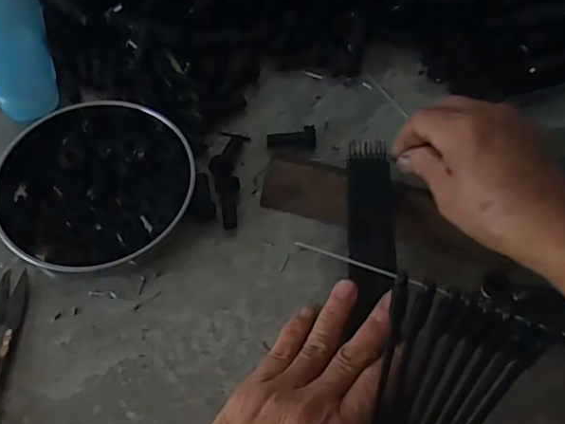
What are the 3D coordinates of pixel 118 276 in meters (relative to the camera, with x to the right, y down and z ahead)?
(-0.113, 0.045, 0.361)

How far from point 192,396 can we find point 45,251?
14.2 centimetres

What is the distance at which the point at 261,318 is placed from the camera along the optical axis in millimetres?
350

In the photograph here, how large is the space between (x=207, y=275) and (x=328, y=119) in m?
0.168

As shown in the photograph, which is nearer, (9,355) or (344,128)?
(9,355)

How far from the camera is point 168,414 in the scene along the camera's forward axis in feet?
1.041

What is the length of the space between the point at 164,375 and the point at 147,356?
17 mm

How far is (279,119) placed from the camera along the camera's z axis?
0.443 m

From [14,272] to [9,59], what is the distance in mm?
188

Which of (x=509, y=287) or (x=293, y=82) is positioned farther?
(x=293, y=82)

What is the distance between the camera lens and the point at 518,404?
332mm

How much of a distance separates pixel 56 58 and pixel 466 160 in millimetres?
354

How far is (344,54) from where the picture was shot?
0.471m

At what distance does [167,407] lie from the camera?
0.319 meters

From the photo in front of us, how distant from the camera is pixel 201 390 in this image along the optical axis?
325 mm

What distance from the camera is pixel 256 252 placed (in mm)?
378

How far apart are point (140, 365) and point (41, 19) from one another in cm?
32.7

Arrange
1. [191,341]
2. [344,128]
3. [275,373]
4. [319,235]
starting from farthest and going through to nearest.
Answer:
1. [344,128]
2. [319,235]
3. [191,341]
4. [275,373]

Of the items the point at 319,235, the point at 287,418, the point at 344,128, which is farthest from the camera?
the point at 344,128

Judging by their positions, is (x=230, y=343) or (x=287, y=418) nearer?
(x=287, y=418)

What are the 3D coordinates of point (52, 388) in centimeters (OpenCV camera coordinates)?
(-14.4, 11.0, 32.2)

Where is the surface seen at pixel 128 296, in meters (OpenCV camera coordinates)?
(-0.105, 0.057, 0.355)

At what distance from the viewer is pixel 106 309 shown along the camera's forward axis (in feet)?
1.147
